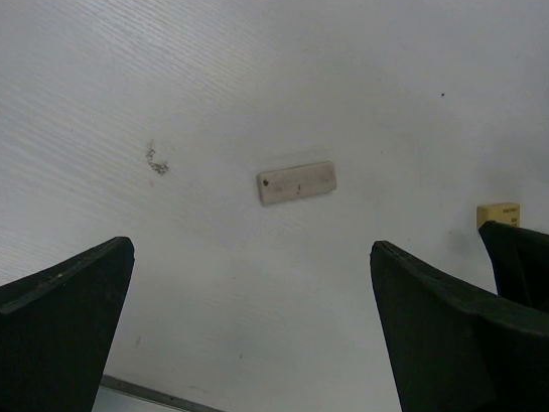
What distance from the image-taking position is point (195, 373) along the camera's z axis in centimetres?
27.0

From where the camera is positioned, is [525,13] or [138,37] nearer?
[138,37]

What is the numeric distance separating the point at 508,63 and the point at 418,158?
0.114m

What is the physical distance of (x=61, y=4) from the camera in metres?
0.221

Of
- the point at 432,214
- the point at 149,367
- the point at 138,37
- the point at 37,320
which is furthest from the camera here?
the point at 432,214

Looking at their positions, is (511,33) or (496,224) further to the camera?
(511,33)

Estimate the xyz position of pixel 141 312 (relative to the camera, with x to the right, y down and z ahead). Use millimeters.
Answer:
(-87, 69, 254)

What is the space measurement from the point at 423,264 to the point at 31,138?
0.222m

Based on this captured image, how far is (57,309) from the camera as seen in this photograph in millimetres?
96

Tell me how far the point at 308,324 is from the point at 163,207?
5.35 inches

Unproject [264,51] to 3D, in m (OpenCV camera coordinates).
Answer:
(-0.007, -0.102, 0.260)

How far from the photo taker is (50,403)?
0.308 ft

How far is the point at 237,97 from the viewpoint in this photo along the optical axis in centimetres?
25.7

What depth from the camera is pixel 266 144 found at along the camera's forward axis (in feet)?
0.875

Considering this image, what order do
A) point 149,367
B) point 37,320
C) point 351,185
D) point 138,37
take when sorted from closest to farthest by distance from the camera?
point 37,320 < point 138,37 < point 149,367 < point 351,185

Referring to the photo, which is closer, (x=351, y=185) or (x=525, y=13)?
(x=351, y=185)

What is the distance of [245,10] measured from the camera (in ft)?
0.830

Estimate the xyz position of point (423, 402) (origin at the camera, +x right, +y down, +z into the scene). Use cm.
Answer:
(3.8, 5.0, 10.1)

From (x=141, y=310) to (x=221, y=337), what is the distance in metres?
0.058

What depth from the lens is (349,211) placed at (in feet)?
0.956

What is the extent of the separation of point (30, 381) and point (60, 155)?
176 mm

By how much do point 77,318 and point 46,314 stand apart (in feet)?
0.051

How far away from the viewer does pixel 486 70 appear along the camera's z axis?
31.6 centimetres
